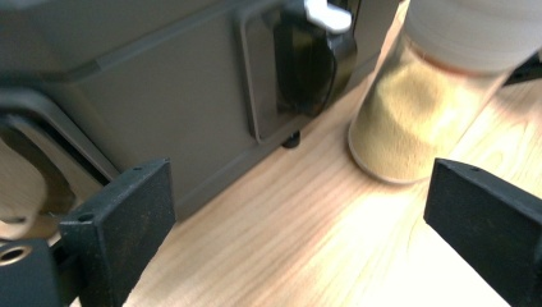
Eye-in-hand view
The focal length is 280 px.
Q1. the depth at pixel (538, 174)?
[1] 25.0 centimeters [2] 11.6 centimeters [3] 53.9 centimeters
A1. 1

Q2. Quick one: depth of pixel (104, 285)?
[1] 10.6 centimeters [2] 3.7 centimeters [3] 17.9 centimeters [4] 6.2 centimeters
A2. 4

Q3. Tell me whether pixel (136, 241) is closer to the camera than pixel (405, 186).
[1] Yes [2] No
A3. 1

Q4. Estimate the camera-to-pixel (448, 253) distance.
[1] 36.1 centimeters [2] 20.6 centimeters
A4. 2

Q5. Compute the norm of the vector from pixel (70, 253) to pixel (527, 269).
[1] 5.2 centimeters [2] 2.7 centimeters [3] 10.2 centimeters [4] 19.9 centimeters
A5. 3

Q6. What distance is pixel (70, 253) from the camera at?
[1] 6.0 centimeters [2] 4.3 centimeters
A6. 1

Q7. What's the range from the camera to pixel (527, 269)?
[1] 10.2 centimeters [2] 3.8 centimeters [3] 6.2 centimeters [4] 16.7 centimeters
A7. 3

